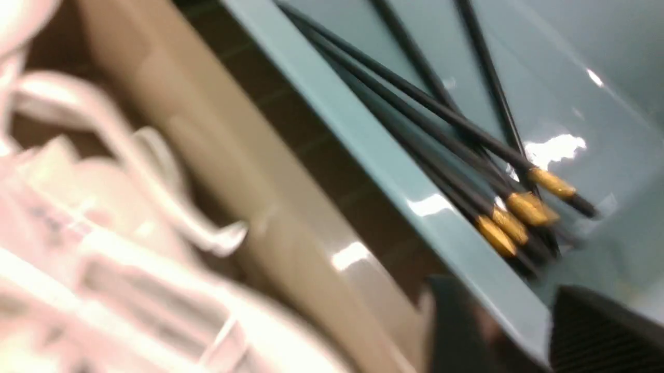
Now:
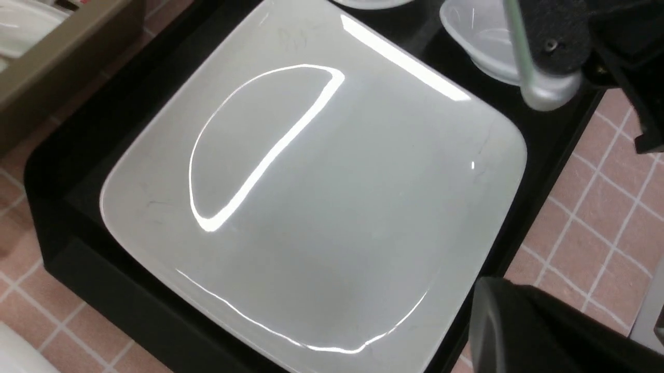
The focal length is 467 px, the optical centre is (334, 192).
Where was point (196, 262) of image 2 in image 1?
out of view
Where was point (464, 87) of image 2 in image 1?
out of view
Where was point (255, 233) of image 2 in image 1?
out of view
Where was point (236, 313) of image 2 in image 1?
out of view
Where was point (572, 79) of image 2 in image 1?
moved
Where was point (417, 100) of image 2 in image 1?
out of view
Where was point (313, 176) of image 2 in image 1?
out of view
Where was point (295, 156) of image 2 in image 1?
out of view
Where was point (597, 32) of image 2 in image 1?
moved
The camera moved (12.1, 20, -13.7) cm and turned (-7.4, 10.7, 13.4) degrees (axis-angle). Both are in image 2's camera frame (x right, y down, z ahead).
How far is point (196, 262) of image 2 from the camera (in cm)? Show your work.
In image 1: out of view, so can't triangulate
Depth by eye: about 30.0 cm
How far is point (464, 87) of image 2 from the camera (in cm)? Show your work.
In image 1: out of view, so can't triangulate
Depth by eye: about 37.9 cm
